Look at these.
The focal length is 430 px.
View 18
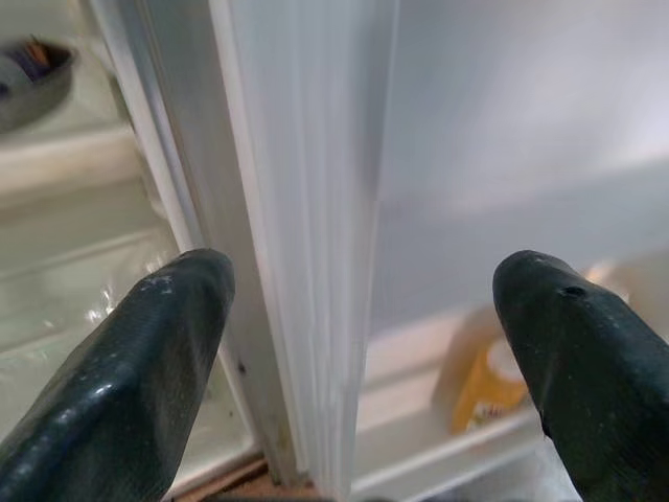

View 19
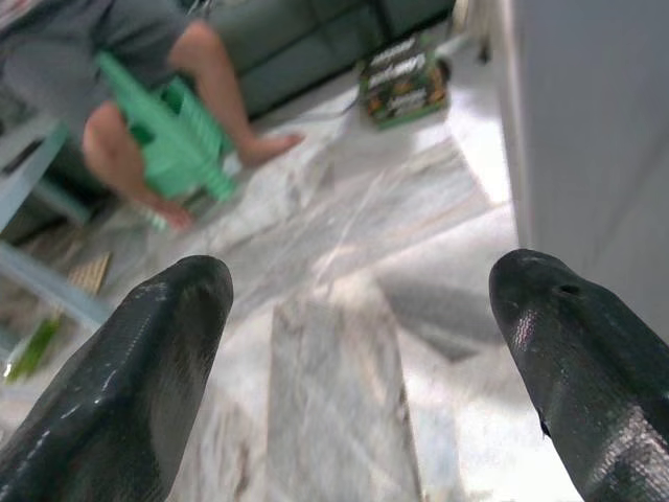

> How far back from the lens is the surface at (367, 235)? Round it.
110 centimeters.
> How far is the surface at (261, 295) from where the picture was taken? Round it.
114 centimeters.
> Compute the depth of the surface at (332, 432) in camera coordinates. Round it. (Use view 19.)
84 centimeters.
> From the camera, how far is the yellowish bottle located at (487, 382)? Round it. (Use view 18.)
39 centimeters.
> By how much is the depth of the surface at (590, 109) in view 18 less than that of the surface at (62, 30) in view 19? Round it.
79 centimeters.
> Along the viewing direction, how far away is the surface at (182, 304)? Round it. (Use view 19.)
7 centimeters.
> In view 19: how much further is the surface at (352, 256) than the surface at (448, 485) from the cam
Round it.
38 centimeters.
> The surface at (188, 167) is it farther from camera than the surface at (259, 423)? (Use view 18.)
No.
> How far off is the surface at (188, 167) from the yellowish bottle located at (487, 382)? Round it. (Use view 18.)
33 centimeters.
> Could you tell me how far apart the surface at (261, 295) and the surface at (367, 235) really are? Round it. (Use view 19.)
33 centimeters.
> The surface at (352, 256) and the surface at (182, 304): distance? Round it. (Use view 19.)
100 centimeters.
